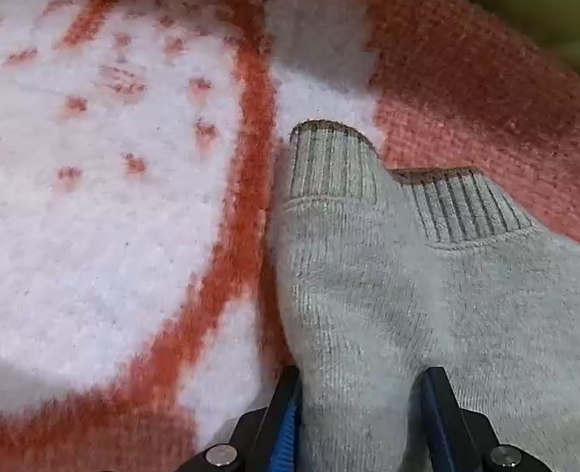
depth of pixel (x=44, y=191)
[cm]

11.9 centimetres

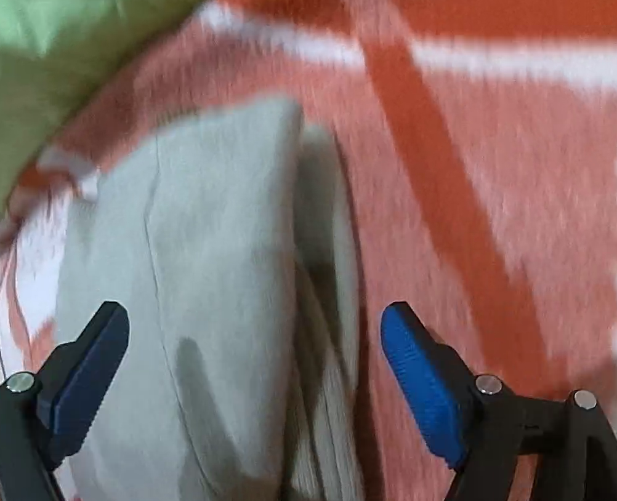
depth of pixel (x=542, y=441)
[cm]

6.9 centimetres

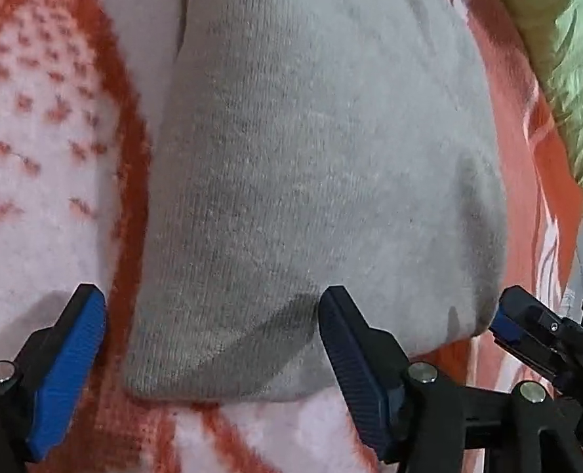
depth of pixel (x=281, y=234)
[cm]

14.3 centimetres

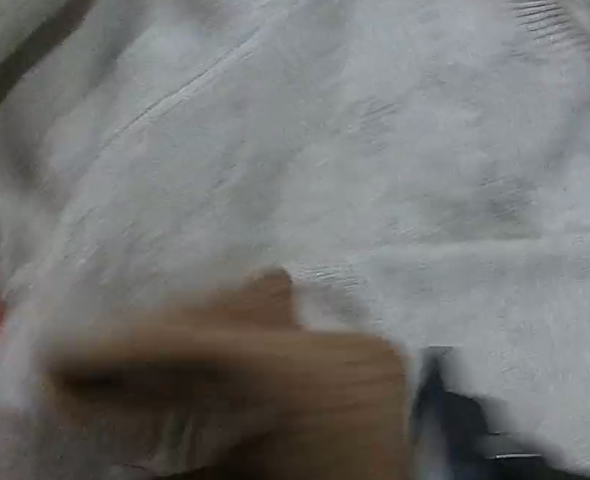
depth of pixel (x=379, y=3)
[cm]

17.0 centimetres

